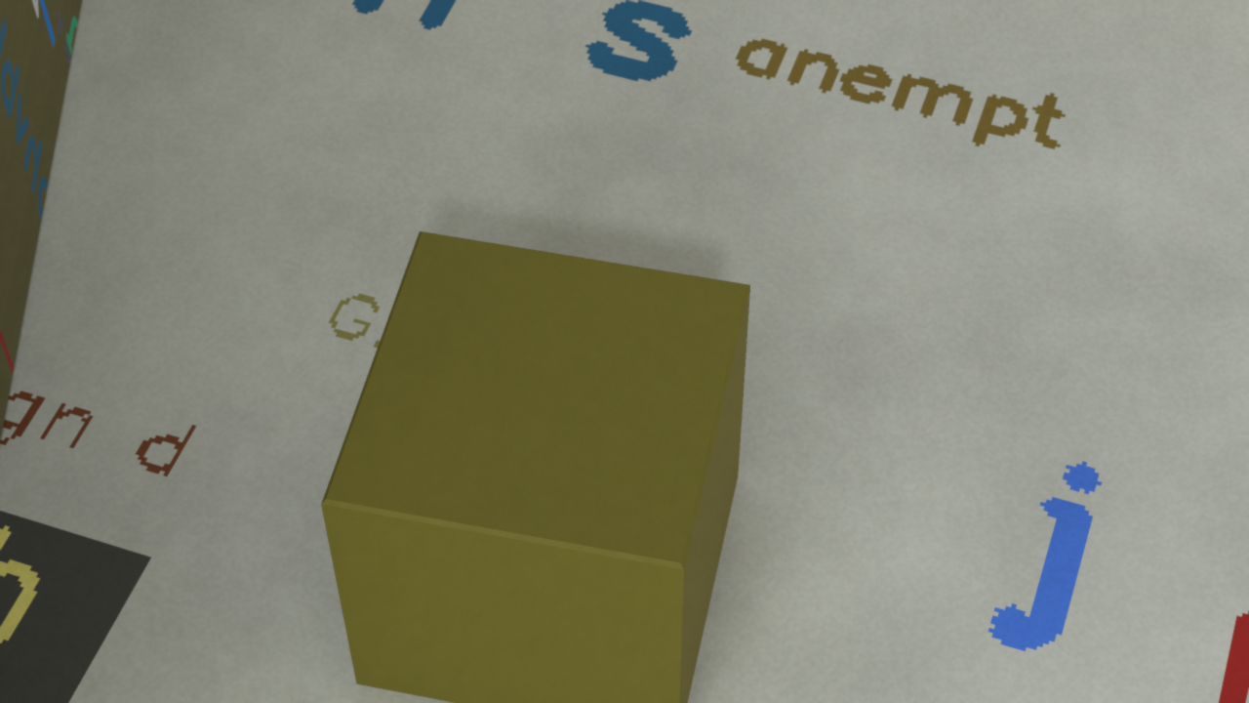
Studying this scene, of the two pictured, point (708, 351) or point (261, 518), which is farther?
point (261, 518)

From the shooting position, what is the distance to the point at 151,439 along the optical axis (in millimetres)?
322

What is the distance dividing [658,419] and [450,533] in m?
0.029

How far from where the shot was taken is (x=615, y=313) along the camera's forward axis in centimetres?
28.0

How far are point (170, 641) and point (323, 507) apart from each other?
0.166ft

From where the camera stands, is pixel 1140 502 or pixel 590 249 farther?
pixel 590 249

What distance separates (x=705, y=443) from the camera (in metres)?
0.267

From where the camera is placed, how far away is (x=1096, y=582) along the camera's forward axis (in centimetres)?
30.7

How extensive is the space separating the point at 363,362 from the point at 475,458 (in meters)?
0.069

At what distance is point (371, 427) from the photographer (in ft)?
0.883

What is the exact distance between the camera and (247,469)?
31.9 cm

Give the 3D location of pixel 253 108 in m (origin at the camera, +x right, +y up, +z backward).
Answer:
(-0.061, 0.040, -0.363)

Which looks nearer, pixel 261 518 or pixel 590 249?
pixel 261 518

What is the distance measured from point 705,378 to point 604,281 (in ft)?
0.065

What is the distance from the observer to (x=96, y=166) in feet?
1.166

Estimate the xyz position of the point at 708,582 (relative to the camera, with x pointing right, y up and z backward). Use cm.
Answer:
(1.1, -3.1, -29.7)

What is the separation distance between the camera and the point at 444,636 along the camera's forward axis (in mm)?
281
